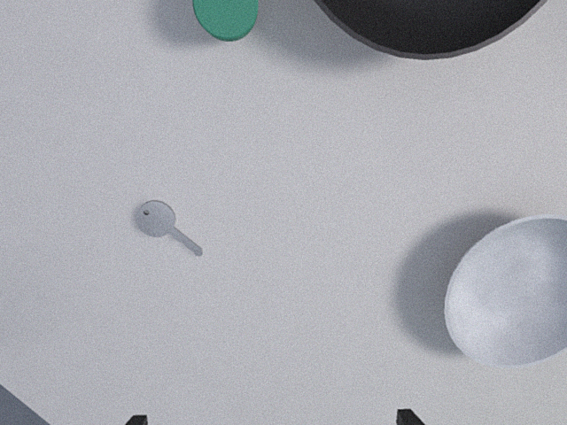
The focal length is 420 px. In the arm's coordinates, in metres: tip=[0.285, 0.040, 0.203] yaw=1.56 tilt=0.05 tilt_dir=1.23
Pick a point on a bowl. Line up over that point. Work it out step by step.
Bowl: at (512, 294)
Going straight down, the gripper lands at: (259, 225)
Error right in the image: about 0.200 m
Error up in the image: about -0.063 m
Image right, in the arm's axes = (cos(yaw), sin(yaw)) = (cos(1.56), sin(1.56)) = (0.011, 1.000)
Image up, in the arm's axes = (-sin(yaw), cos(yaw)) = (-1.000, 0.011)
Move = error right * image right + error up * image up = 0.200 * (0.011, 1.000) + (-0.063) * (-1.000, 0.011) = (0.065, 0.199) m
Goal = tip + move = (0.285, 0.040) + (0.065, 0.199) = (0.350, 0.239) m
Distance to move = sqrt(0.065^2 + 0.199^2) = 0.209 m
Already lined up (within 0.02 m)? 0.209 >= 0.02, so no
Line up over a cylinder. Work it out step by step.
Cylinder: at (226, 18)
Going straight down, the gripper lands at: (259, 225)
Error right in the image: about -0.016 m
Error up in the image: about 0.135 m
Image right, in the arm's axes = (cos(yaw), sin(yaw)) = (cos(1.56), sin(1.56)) = (0.011, 1.000)
Image up, in the arm's axes = (-sin(yaw), cos(yaw)) = (-1.000, 0.011)
Move = error right * image right + error up * image up = -0.016 * (0.011, 1.000) + 0.135 * (-1.000, 0.011) = (-0.135, -0.015) m
Goal = tip + move = (0.285, 0.040) + (-0.135, -0.015) = (0.150, 0.025) m
Distance to move = sqrt((-0.135)^2 + (-0.015)^2) = 0.136 m
Already lined up (within 0.02 m)? 0.136 >= 0.02, so no
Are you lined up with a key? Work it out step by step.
Key: at (162, 224)
Going straight down, the gripper lands at: (259, 225)
Error right in the image: about -0.068 m
Error up in the image: about 0.004 m
Image right, in the arm's axes = (cos(yaw), sin(yaw)) = (cos(1.56), sin(1.56)) = (0.011, 1.000)
Image up, in the arm's axes = (-sin(yaw), cos(yaw)) = (-1.000, 0.011)
Move = error right * image right + error up * image up = -0.068 * (0.011, 1.000) + 0.004 * (-1.000, 0.011) = (-0.005, -0.068) m
Goal = tip + move = (0.285, 0.040) + (-0.005, -0.068) = (0.280, -0.028) m
Distance to move = sqrt((-0.005)^2 + (-0.068)^2) = 0.068 m
Lined up (within 0.02 m)? 0.068 >= 0.02, so no
